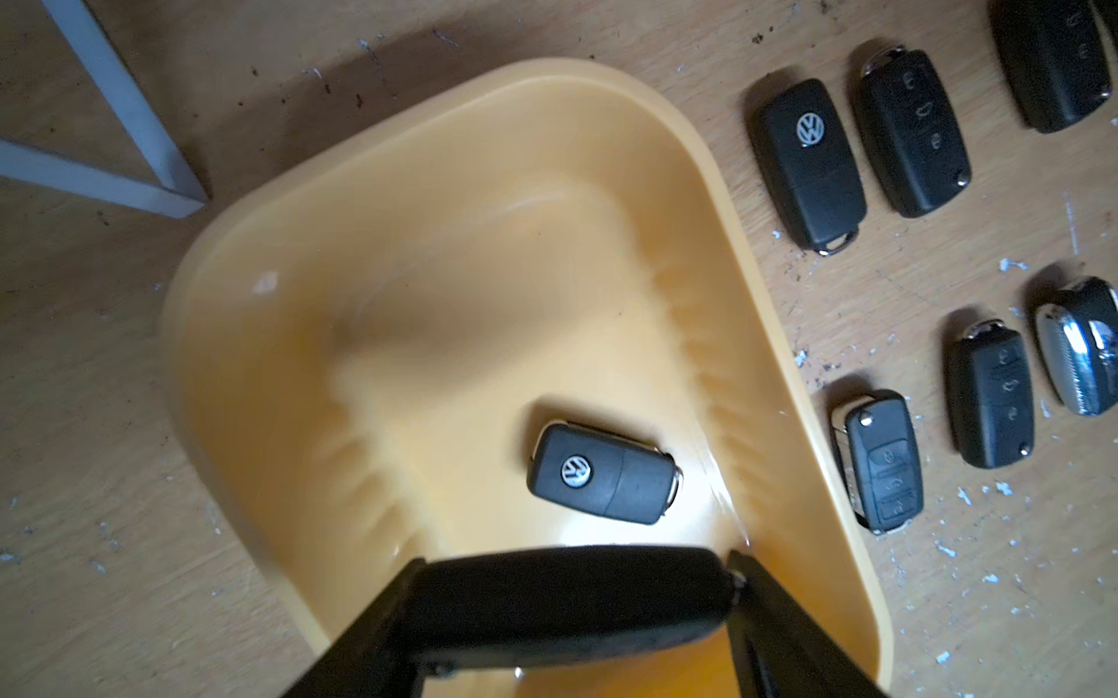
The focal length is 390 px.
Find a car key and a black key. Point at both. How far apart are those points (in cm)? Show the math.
Car key: pixel (902, 107), depth ~ 17.1 cm
Black key: pixel (875, 437), depth ~ 18.7 cm
Gap in the image plane ~ 13.9 cm
Depth gap = 18.7 - 17.1 = 1.6 cm
Distance = sqrt(gap in the image plane**2 + depth gap**2) = sqrt(13.9**2 + 1.6**2) = 14.0 cm
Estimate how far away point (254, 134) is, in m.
0.154
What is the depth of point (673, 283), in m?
0.157
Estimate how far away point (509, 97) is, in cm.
10.7
